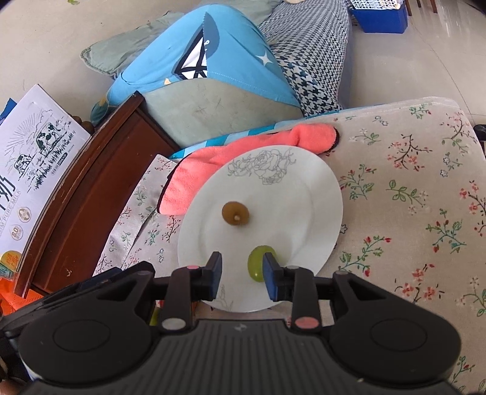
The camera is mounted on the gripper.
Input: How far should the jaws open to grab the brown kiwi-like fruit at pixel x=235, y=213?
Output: Looks like 3.1 cm.
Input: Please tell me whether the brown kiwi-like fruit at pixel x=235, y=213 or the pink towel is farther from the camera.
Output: That's the pink towel.
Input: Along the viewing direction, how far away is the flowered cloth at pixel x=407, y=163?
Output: 19.2 cm or so.
